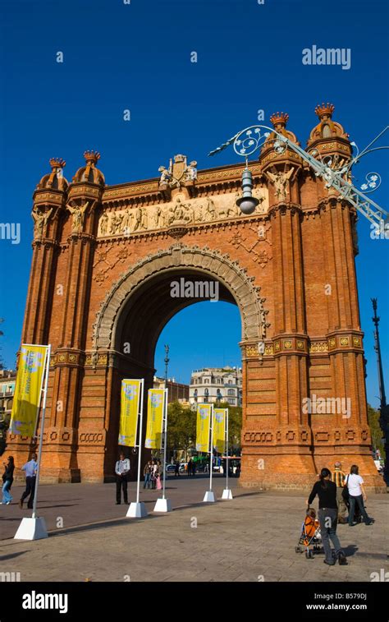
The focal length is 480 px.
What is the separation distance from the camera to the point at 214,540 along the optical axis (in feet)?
34.6

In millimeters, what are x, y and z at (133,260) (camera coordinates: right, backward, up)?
(-4251, -33438, 3538)

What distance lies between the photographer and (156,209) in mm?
33906

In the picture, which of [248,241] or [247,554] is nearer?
[247,554]

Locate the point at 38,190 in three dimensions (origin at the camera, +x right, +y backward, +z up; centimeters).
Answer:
(-1136, -3512, 881)

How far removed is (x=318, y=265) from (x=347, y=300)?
320 centimetres

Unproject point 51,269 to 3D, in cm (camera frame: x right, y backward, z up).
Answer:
(-1024, -3438, 299)

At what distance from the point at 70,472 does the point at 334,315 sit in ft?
59.2

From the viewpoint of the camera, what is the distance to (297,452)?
24.6 meters

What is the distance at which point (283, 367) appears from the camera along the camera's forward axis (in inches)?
1034

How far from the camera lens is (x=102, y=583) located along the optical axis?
6.59 m

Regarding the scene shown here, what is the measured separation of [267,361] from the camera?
91.0ft

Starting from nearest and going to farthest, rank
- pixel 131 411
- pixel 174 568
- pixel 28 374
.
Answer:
pixel 174 568 → pixel 28 374 → pixel 131 411

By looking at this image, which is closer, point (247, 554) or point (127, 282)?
point (247, 554)

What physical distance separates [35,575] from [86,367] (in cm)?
2517

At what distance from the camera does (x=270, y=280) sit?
29.3m

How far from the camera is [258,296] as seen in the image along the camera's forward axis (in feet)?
95.8

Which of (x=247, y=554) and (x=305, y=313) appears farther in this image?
(x=305, y=313)

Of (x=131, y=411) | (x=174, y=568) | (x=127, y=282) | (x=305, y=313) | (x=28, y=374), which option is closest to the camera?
(x=174, y=568)

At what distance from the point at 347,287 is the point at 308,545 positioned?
770 inches

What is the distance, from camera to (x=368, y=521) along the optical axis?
46.1ft

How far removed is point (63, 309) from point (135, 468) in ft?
42.5

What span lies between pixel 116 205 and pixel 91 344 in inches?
407
